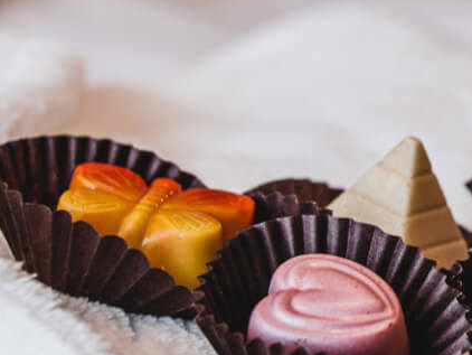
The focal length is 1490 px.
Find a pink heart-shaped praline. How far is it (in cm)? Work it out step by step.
Position in the image: (333, 311)
Opposite edges: (267, 292), (406, 333)
Span in the image = √((406 − 267)² + (333 − 292)²) = 145 px
Real span ≈ 2.5 cm
Distance from the camera = focal length × real span ÷ span in the image = 1490 × 2.5 ÷ 145 = 25.7 cm
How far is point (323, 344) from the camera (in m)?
0.26
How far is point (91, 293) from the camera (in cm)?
28.1
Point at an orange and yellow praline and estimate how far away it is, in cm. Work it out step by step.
Position in the image: (158, 216)
Opposite edges: (64, 192), (234, 234)
Span in the image = √((234 − 64)² + (234 − 192)²) = 175 px
Real span ≈ 3.3 cm
Distance from the camera = focal length × real span ÷ span in the image = 1490 × 3.3 ÷ 175 = 28.1 cm
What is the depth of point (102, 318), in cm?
27.6
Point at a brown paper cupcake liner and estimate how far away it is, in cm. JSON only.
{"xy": [77, 243], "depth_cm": 27.4}
